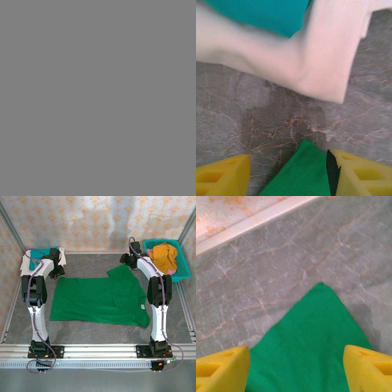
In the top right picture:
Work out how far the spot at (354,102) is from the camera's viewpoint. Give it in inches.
Roughly 5.0 in from the viewpoint.

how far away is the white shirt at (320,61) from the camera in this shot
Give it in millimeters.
Depth: 103 mm.

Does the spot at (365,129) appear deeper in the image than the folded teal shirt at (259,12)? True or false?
true

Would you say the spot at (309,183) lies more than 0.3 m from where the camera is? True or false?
false

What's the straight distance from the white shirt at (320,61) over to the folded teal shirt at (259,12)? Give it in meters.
Just about 0.046 m.

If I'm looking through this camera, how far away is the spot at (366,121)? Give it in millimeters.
The depth is 129 mm.

